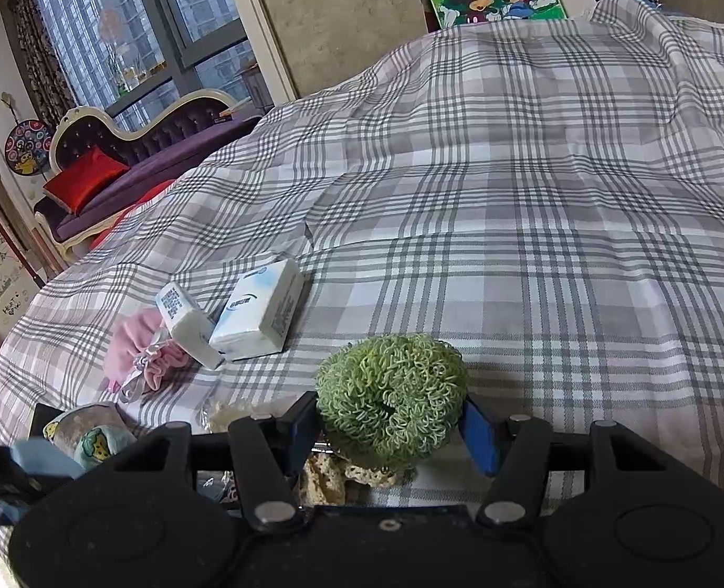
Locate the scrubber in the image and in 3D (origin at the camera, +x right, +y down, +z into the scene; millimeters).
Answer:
(390, 396), at (9, 31, 117)

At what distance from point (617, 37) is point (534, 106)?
242 millimetres

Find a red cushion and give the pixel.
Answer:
(85,176)

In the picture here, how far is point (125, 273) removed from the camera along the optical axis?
0.43 metres

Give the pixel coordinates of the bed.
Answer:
(565, 232)

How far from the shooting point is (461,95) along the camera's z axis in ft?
1.39

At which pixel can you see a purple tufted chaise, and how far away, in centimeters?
(136,158), 185.4 centimeters

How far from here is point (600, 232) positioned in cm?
25.1

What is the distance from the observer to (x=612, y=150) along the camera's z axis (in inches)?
14.38

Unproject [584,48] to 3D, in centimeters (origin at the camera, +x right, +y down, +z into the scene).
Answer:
(29.9, -34.6, 39.9)

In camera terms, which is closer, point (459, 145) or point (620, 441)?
point (620, 441)

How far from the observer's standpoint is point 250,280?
0.958ft

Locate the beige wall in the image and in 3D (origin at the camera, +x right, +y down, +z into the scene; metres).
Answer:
(329,15), at (-0.079, -0.577, 0.664)

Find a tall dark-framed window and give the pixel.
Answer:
[136, 31]

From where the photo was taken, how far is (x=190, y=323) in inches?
10.35

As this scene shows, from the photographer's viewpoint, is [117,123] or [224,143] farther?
[117,123]

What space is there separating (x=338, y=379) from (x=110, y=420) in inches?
9.60

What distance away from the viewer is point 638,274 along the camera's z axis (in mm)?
211

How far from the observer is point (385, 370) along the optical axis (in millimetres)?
120

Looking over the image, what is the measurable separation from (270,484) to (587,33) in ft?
2.23

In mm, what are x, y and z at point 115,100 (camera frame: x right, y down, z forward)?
(-1599, -1231, 1918)

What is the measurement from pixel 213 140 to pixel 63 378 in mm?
1130
